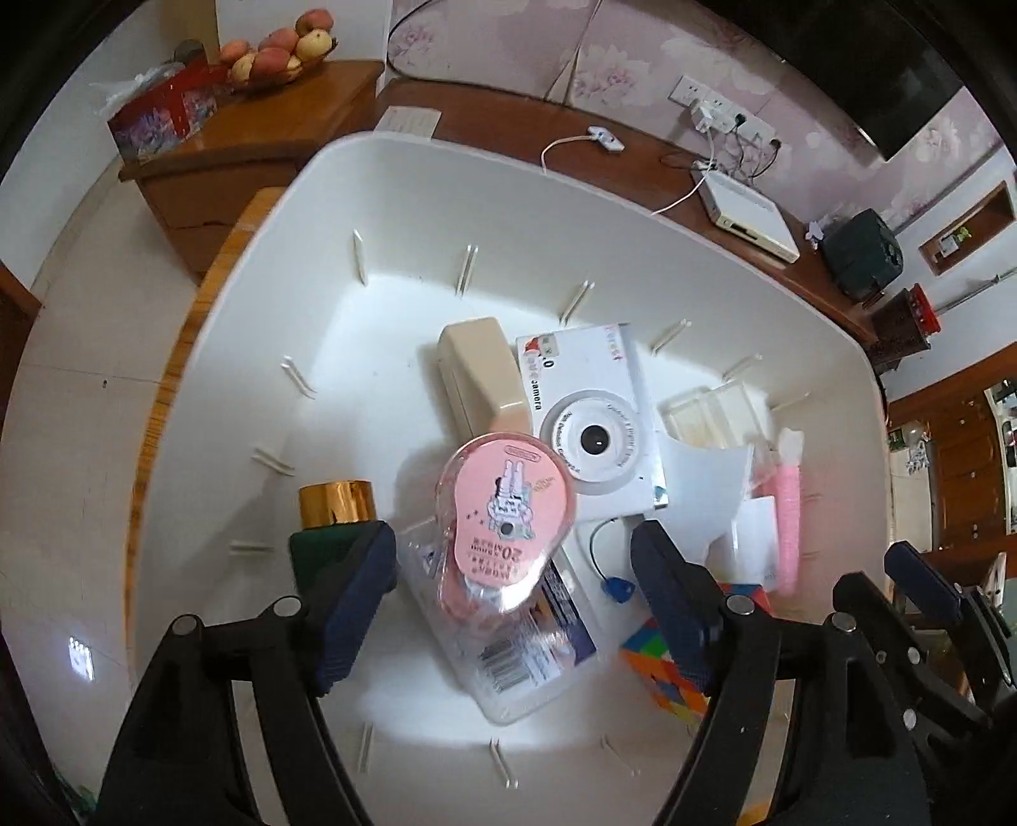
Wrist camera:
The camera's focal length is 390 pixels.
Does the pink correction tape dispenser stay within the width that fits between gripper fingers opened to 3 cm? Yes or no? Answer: no
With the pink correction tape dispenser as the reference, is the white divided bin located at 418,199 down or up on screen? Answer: up
